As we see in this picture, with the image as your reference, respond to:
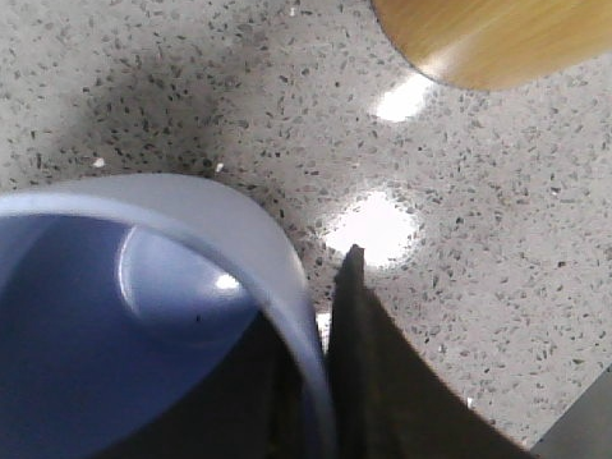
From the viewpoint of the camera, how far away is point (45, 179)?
20.4cm

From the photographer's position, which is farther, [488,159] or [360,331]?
[488,159]

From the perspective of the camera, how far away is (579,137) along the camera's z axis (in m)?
0.214

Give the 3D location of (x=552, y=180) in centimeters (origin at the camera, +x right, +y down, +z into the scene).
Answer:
(8.6, -1.7, 21.5)

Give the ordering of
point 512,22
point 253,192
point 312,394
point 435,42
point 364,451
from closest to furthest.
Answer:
point 364,451 < point 312,394 < point 512,22 < point 435,42 < point 253,192

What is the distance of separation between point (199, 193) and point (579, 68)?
14.8 centimetres

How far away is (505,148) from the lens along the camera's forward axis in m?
0.213

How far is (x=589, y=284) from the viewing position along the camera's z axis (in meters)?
0.218

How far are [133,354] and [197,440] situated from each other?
0.409 ft

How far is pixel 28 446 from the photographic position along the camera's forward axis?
13.5 centimetres

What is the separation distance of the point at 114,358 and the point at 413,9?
126 millimetres

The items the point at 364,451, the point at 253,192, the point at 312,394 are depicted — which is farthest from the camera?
the point at 253,192

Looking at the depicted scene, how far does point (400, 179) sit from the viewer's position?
0.211 metres

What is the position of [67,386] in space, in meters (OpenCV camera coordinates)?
(-0.057, 0.037, 0.155)

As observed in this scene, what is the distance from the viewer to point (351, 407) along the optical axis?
3.35 inches

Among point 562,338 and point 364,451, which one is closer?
point 364,451

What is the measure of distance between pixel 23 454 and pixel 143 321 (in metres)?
0.072

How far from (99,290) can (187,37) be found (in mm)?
85

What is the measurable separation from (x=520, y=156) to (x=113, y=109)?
137 mm

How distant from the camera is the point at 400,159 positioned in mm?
211

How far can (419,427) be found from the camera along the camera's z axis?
0.241ft

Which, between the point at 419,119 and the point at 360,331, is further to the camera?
the point at 419,119

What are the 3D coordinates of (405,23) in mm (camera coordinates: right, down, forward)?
(29, -60, 180)
